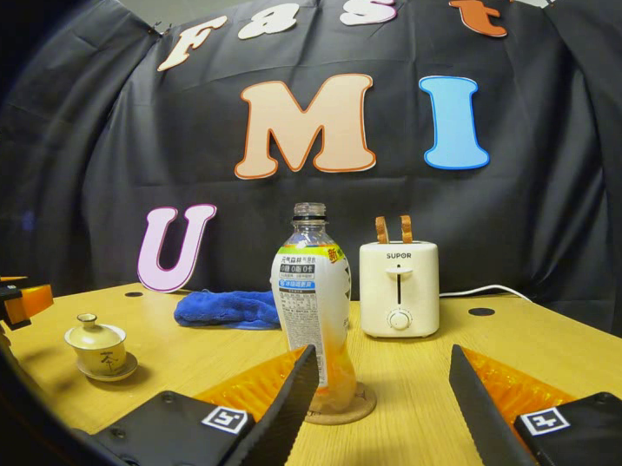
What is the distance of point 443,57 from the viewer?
59.8 centimetres

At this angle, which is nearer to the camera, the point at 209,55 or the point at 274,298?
the point at 274,298

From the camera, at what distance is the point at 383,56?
0.663 metres

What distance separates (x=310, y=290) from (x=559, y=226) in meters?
0.638

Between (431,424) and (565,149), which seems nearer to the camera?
(431,424)

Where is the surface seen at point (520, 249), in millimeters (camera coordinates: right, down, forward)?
(486, 47, 524)

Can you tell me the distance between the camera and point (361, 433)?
0.176m

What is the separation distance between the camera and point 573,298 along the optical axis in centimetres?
43.7

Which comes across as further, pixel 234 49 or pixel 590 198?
pixel 234 49

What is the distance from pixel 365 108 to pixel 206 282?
28.79 inches

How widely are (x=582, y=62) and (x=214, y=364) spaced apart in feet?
3.763

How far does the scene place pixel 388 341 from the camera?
0.389 m

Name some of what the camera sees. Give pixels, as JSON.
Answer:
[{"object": "lidded teacup", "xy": [95, 343]}, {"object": "water bottle", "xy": [314, 311]}]

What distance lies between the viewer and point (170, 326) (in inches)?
18.60

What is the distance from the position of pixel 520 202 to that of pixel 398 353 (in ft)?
1.628

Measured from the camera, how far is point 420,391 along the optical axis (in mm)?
231

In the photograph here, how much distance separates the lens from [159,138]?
3.073ft

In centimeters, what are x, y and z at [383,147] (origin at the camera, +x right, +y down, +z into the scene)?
(17.2, -24.3, 65.6)
